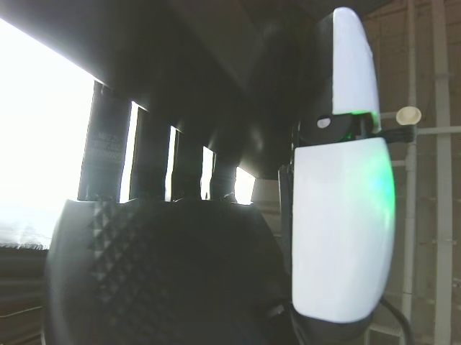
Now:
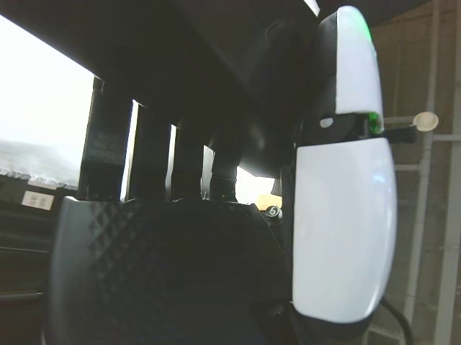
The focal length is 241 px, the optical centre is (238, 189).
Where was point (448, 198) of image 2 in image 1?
[437, 191]
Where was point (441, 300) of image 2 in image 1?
[438, 294]
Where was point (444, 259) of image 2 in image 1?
[437, 253]
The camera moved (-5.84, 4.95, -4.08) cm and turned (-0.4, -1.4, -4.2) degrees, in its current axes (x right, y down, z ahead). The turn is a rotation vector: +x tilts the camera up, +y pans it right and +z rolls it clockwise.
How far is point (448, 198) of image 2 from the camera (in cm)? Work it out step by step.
Same point in image 1: (437, 191)
Lens distortion: too large to triangulate
Depth ~ 198.4 cm
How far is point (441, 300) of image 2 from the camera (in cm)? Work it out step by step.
Same point in image 1: (438, 294)
Lens distortion: too large to triangulate
Depth ~ 186.4 cm
